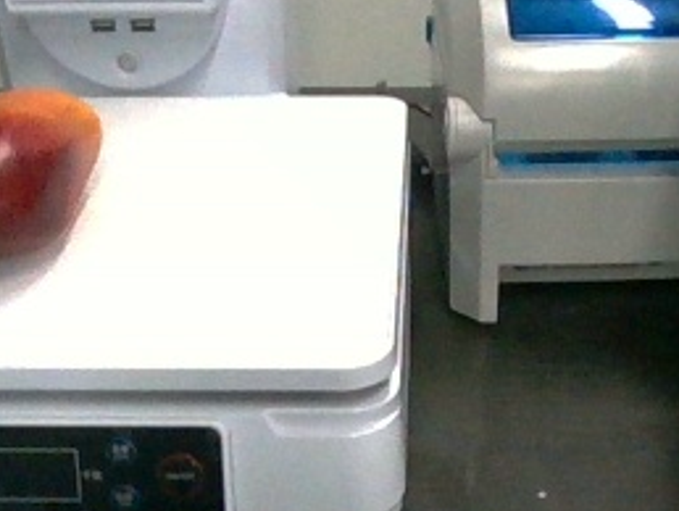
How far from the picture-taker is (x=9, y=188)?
404mm

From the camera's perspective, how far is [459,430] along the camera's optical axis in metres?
0.470

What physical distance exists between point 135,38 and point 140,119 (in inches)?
4.01

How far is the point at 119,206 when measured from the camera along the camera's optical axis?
0.479 m

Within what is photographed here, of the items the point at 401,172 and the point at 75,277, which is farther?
the point at 401,172

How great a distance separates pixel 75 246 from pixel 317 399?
13.7 cm

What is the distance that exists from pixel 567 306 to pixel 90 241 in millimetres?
255

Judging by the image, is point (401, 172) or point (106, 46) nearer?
point (401, 172)

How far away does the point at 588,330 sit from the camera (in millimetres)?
543

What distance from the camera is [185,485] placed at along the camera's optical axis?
1.214ft

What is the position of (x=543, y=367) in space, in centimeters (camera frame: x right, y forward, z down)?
(10.0, 51.5, 5.5)

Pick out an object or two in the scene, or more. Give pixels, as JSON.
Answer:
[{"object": "scale", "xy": [211, 254]}]

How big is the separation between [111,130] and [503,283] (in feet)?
0.742

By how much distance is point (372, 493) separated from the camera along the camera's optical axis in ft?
1.242

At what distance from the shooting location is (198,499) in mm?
371

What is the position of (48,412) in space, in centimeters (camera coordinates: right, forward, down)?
(-10.0, 36.8, 5.4)

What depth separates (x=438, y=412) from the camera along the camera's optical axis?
484mm
